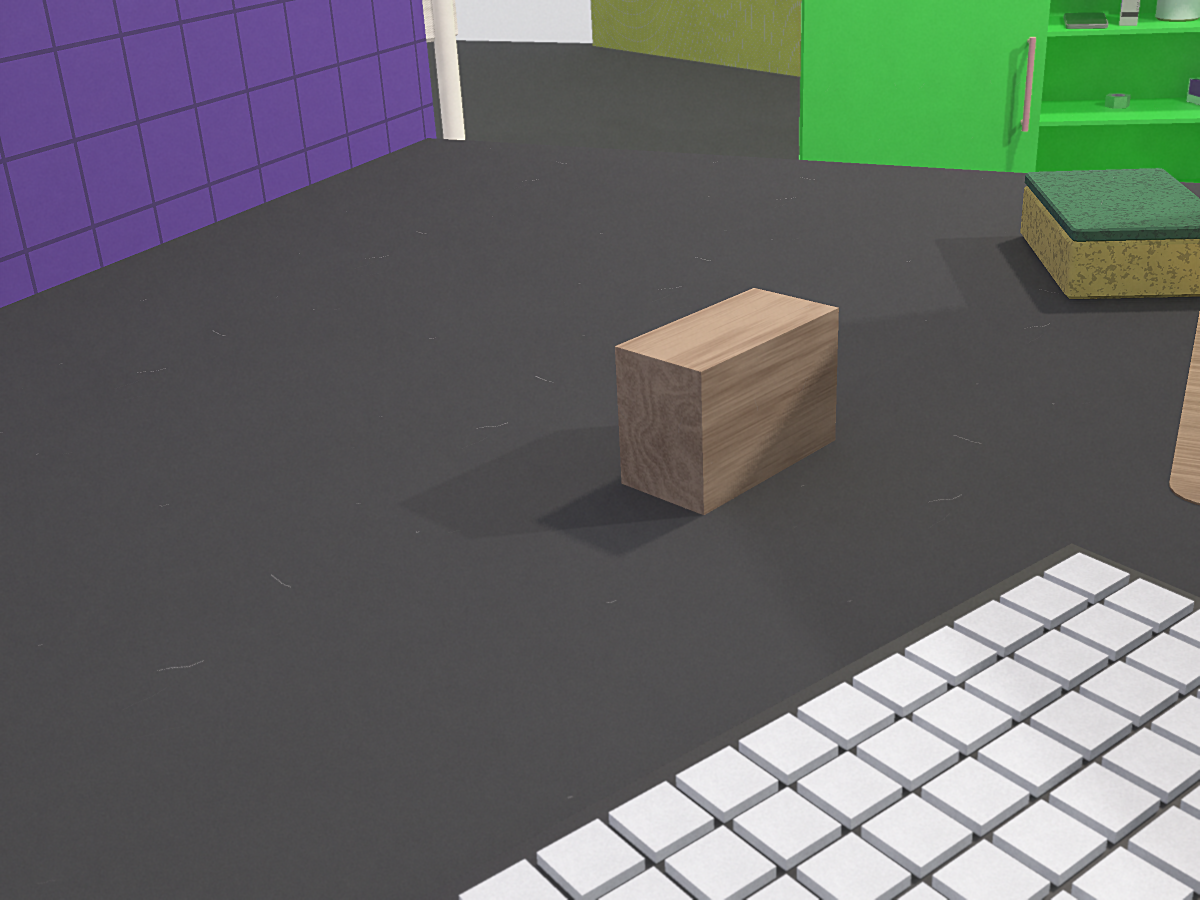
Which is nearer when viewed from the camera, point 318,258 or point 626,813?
point 626,813

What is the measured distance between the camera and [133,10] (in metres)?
0.737

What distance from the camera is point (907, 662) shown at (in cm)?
33.4

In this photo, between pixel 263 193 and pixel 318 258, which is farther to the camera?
pixel 263 193

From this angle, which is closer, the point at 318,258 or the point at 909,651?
the point at 909,651

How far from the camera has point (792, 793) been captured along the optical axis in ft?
0.957

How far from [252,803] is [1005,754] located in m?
0.178

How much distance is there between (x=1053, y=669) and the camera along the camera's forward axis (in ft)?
1.076

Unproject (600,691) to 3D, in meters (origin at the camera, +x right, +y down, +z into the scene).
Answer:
(0.000, 0.065, 0.358)

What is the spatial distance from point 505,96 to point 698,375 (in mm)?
4372

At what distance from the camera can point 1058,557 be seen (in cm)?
38.2

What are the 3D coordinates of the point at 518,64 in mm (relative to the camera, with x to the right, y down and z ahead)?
(-318, -1504, 5215)

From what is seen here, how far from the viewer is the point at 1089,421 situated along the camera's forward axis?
49.6cm

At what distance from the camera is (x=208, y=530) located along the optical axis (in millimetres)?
453

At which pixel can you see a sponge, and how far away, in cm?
(1114, 232), 59.8 cm

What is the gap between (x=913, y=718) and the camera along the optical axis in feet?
1.036

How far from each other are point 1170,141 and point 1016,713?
99.83 inches

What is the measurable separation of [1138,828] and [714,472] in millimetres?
193
